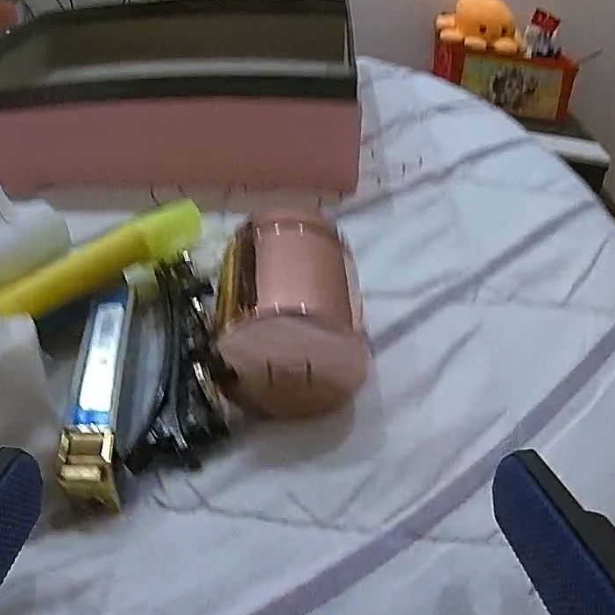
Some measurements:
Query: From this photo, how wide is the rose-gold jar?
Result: 42mm
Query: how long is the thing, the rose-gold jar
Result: 66mm
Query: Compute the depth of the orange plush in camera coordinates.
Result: 1002mm
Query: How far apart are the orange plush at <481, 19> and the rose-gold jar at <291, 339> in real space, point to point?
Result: 1162mm
